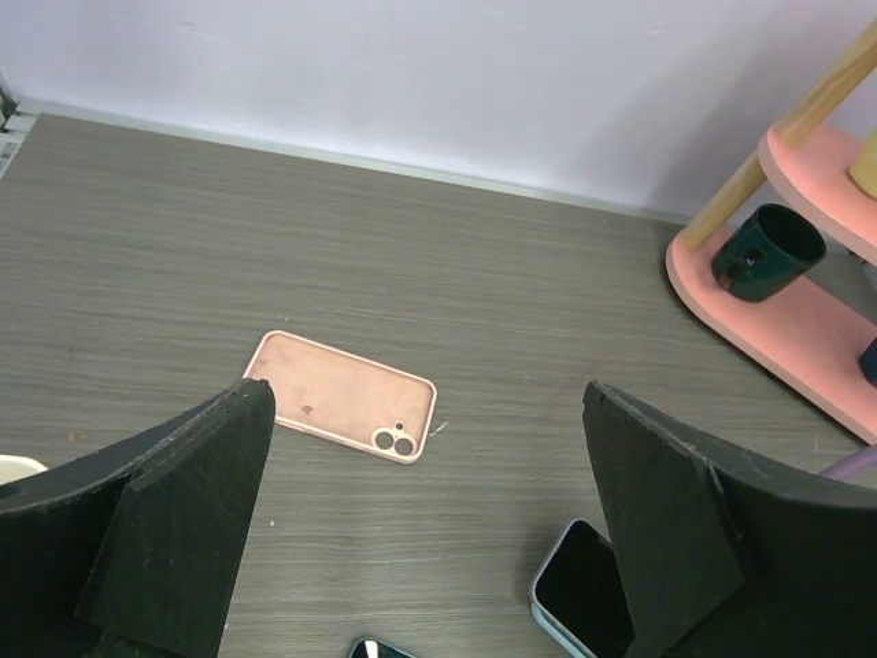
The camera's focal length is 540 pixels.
the pink phone case measured length - 16.6 cm.
closer one (the cup located at (774, 246), the pink phone case) - The pink phone case.
the cup located at (774, 246) to the pink phone case located at (346, 398) straight line - 47.8 cm.
depth to the dark phone located at (577, 588) - 41.1 cm.
